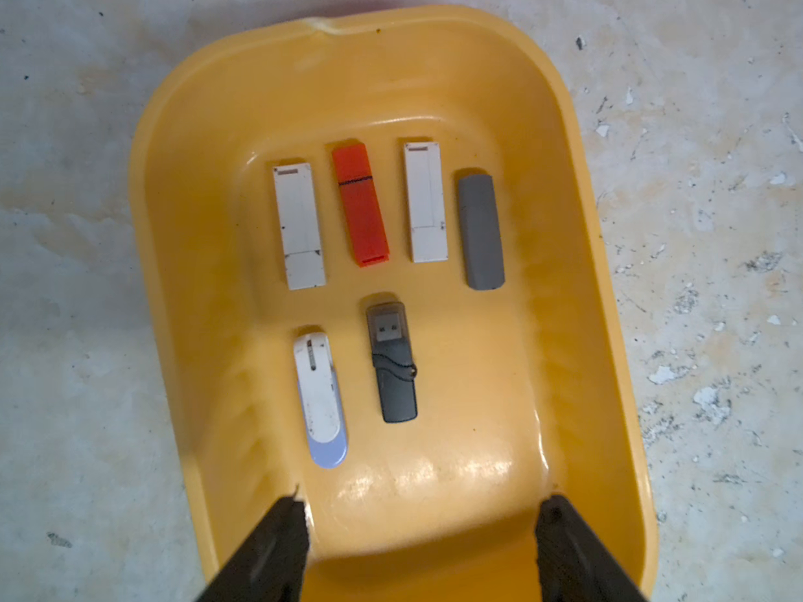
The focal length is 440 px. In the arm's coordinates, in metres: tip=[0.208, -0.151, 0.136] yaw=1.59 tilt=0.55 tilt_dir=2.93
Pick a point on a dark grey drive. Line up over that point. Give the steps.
Dark grey drive: at (393, 370)
Spot straight below the gripper: (399, 397)
Error right in the picture ≈ -0.003 m
Error up in the picture ≈ 0.012 m
Picture right, in the arm's axes = (cos(yaw), sin(yaw)) = (cos(1.59), sin(1.59)) = (-0.019, 1.000)
Picture up, in the arm's axes = (-sin(yaw), cos(yaw)) = (-1.000, -0.019)
Move = error right × picture right + error up × picture up = -0.003 × (-0.019, 1.000) + 0.012 × (-1.000, -0.019) = (-0.012, -0.003) m
New position = tip + move = (0.208, -0.151) + (-0.012, -0.003) = (0.196, -0.154) m
Distance to move = √((-0.012)² + (-0.003)²) = 0.012 m
Lined up already (within 0.02 m)? 0.012 < 0.02, so yes
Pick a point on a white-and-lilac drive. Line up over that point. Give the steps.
White-and-lilac drive: at (319, 397)
Spot straight below the gripper: (399, 397)
Error right in the picture ≈ -0.038 m
Error up in the picture ≈ 0.002 m
Picture right, in the arm's axes = (cos(yaw), sin(yaw)) = (cos(1.59), sin(1.59)) = (-0.019, 1.000)
Picture up, in the arm's axes = (-sin(yaw), cos(yaw)) = (-1.000, -0.019)
Move = error right × picture right + error up × picture up = -0.038 × (-0.019, 1.000) + 0.002 × (-1.000, -0.019) = (-0.001, -0.038) m
New position = tip + move = (0.208, -0.151) + (-0.001, -0.038) = (0.207, -0.189) m
Distance to move = √((-0.001)² + (-0.038)²) = 0.038 m
Lined up already (within 0.02 m)? 0.038 ≥ 0.02, so no
